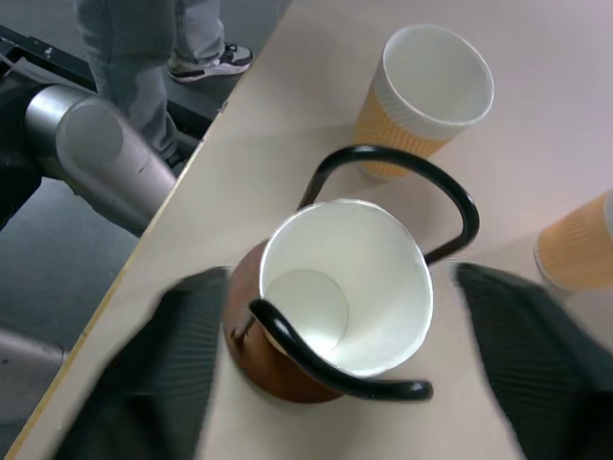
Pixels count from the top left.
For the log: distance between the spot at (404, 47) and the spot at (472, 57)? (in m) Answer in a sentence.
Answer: A straight line from the spot at (404, 47) to the spot at (472, 57) would be 0.042 m long.
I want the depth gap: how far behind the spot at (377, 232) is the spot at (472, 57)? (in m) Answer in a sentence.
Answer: The extra depth of the spot at (472, 57) over the spot at (377, 232) is 0.051 m.
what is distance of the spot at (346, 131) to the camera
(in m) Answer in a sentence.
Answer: From the lens, the spot at (346, 131) is about 0.295 m away.
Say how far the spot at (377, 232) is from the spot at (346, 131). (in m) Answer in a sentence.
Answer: A string stretched from the spot at (377, 232) to the spot at (346, 131) would measure 0.137 m.
